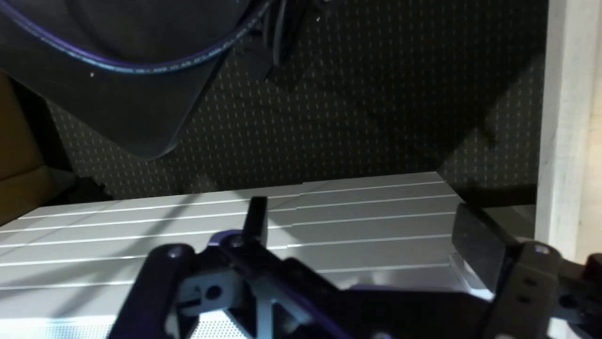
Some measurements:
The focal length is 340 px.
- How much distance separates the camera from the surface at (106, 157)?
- 108 centimeters.
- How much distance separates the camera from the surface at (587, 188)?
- 24 centimeters.
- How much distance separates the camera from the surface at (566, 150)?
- 24 centimeters.
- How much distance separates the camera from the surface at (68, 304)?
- 49 centimeters.
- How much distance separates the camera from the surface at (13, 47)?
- 21 centimeters.
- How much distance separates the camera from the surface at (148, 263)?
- 10 centimeters.
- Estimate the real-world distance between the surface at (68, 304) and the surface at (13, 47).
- 42 centimeters.
